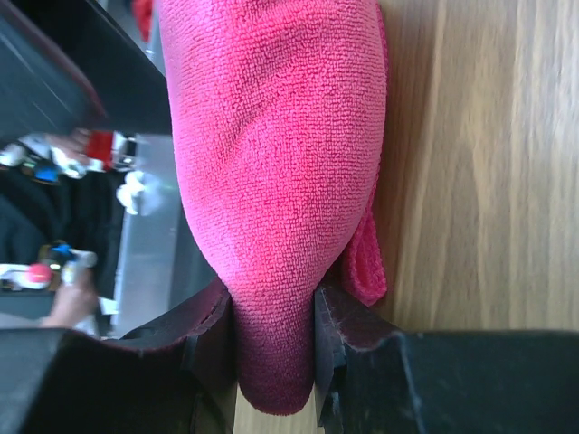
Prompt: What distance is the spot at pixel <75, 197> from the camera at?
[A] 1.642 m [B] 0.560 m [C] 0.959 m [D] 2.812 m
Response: [C] 0.959 m

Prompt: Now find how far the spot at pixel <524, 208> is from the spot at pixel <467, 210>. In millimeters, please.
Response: 14 mm

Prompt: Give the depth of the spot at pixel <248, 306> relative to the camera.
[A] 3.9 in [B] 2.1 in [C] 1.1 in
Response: [A] 3.9 in

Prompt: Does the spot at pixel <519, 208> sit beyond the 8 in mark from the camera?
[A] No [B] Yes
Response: [A] No

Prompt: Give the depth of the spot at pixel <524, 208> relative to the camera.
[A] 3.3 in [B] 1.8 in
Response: [A] 3.3 in

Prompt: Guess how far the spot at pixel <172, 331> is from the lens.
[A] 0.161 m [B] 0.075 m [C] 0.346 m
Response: [B] 0.075 m

